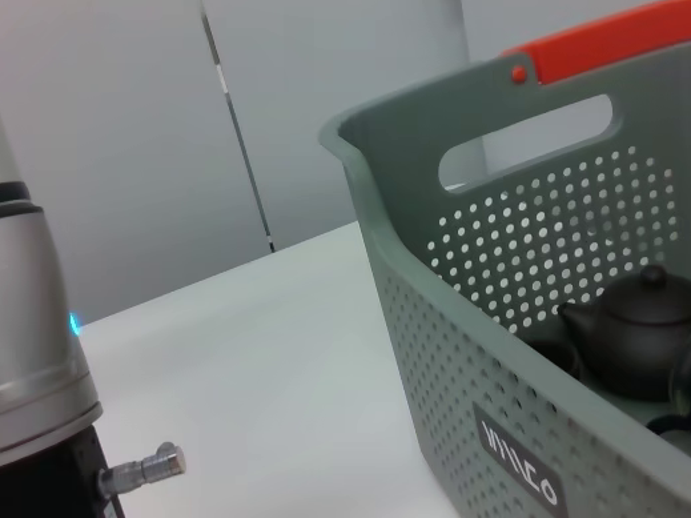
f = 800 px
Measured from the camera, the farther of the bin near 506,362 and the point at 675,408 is the point at 675,408.
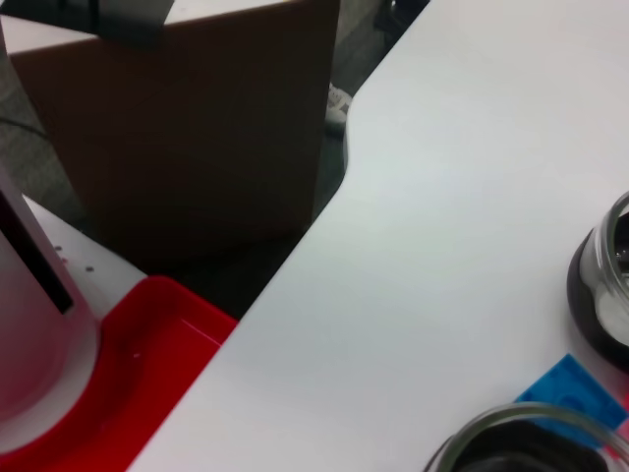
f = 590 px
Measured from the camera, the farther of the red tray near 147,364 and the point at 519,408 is the red tray near 147,364.
